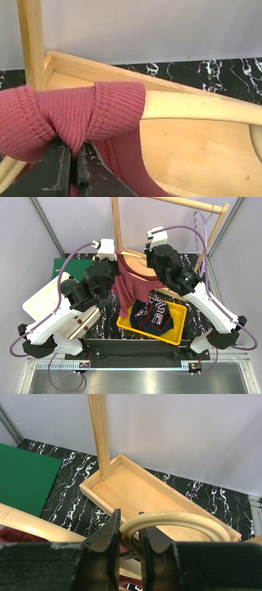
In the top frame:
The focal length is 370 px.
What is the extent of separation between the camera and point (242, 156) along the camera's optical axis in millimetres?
705

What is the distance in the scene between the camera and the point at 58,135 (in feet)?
0.443

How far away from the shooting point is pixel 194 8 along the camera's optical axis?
746 millimetres

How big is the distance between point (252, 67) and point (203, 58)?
11.1cm

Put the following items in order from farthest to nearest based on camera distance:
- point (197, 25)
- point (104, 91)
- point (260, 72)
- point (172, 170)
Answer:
1. point (260, 72)
2. point (197, 25)
3. point (172, 170)
4. point (104, 91)

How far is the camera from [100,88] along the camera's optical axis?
0.135 metres

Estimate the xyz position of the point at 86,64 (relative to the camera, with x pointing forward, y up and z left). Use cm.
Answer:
(74.4, 7.0, 9.2)

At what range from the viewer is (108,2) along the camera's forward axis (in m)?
0.687

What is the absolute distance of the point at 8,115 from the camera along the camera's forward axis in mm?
126

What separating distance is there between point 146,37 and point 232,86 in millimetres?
219

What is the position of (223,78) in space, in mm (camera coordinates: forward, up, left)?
(840, 45, -203)

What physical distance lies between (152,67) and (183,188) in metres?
0.297

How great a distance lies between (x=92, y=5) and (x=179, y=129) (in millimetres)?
289

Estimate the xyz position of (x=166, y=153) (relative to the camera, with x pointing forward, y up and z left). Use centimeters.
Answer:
(68.5, -10.0, -6.2)

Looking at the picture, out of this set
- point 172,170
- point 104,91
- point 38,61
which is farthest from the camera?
point 172,170

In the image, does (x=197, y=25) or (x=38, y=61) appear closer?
(x=38, y=61)

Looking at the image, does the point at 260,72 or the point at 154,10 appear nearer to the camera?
the point at 154,10

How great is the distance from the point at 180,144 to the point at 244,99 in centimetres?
19.9

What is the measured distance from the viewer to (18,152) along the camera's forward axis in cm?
13.0

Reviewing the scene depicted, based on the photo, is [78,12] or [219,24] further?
[219,24]

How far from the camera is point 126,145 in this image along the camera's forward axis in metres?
0.144

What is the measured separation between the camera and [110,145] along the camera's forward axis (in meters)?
0.140
